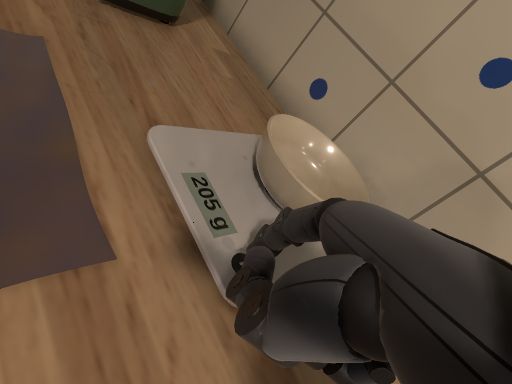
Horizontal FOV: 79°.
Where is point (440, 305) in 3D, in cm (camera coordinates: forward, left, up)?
(6.0, -3.6, -2.2)

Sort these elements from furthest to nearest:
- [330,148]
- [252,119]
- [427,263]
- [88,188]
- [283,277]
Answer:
[252,119] > [330,148] > [88,188] > [283,277] > [427,263]

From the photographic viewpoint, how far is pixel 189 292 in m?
0.204

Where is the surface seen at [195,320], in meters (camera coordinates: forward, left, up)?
(0.195, 0.038, -0.081)

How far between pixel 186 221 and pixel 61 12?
268 mm

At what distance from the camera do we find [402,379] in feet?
0.210

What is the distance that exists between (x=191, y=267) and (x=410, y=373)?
174 millimetres

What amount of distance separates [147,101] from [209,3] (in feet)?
1.337

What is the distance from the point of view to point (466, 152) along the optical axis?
344 millimetres

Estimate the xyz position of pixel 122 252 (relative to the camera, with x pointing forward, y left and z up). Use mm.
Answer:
(194, 84, -38)

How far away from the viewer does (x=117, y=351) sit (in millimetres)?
160

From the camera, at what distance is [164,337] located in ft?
0.583

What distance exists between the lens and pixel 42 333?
0.146m

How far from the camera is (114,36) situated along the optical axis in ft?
1.133

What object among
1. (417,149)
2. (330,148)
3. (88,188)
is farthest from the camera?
(417,149)

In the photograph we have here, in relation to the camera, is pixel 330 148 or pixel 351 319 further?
pixel 330 148

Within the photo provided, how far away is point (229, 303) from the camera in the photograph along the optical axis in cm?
21.7

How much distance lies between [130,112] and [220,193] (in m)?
0.115

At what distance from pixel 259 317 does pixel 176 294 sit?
0.347 feet

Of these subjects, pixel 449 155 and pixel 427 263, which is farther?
pixel 449 155

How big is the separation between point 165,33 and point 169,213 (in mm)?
308

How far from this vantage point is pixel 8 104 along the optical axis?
21.1 centimetres

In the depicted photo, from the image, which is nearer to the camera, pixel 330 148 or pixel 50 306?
pixel 50 306
